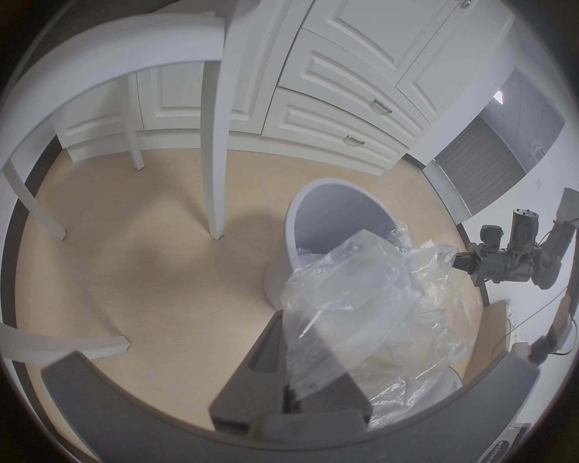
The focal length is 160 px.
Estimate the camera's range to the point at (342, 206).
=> Approx. 11 inches
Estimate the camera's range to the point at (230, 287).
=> Approx. 13 inches
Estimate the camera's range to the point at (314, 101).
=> Approx. 16 inches
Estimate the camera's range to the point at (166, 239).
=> Approx. 12 inches
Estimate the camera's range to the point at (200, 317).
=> Approx. 11 inches
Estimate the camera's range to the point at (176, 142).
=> Approx. 17 inches
